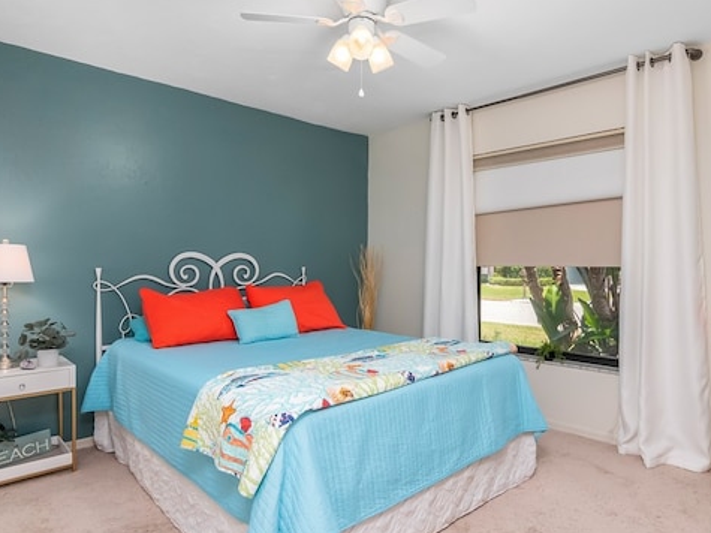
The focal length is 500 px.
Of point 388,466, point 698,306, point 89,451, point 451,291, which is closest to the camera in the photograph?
point 388,466

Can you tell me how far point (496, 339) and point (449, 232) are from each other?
3.25 ft

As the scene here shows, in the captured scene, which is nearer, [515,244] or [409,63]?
[409,63]

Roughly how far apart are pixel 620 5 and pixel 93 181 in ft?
10.9

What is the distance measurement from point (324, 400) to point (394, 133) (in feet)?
11.2

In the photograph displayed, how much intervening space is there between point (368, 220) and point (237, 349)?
2366 mm

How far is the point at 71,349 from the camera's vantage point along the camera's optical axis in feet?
11.1

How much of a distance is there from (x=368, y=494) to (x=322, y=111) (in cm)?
317

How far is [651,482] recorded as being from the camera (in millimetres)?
2632

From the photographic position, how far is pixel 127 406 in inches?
114

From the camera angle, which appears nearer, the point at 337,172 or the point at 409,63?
the point at 409,63

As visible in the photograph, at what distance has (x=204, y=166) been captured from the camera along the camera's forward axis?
3924 millimetres

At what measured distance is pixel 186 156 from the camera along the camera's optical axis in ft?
12.6

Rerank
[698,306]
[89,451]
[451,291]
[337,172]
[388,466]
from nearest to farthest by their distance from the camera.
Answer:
[388,466] < [698,306] < [89,451] < [451,291] < [337,172]

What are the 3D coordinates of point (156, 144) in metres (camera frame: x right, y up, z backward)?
(-1.41, 0.87, -3.69)

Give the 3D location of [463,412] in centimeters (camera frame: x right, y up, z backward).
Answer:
(52, -70, -235)

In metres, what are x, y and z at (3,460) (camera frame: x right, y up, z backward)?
(-1.86, -1.03, -2.85)

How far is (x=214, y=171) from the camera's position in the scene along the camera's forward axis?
398 centimetres

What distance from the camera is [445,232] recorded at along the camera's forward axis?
407 centimetres

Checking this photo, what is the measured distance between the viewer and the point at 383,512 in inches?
79.4

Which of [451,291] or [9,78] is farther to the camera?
[451,291]

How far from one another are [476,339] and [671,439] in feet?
4.86

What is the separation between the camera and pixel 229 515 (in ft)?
6.57
